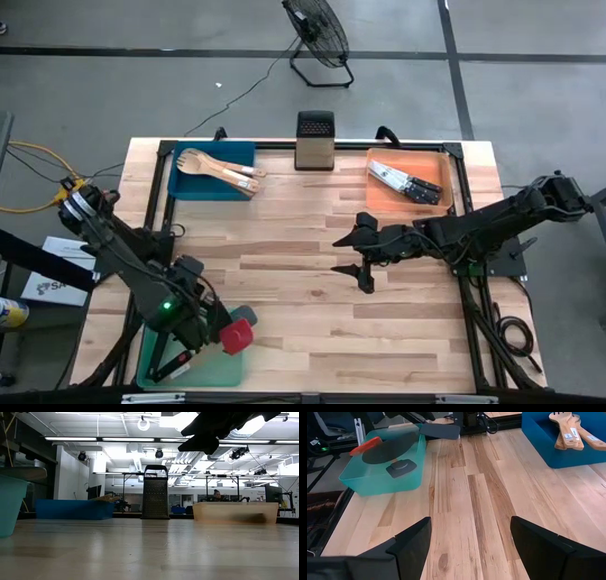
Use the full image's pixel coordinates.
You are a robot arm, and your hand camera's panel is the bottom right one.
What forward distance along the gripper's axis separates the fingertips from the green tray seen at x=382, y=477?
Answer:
About 10 in
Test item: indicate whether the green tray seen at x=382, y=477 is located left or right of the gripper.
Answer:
Left
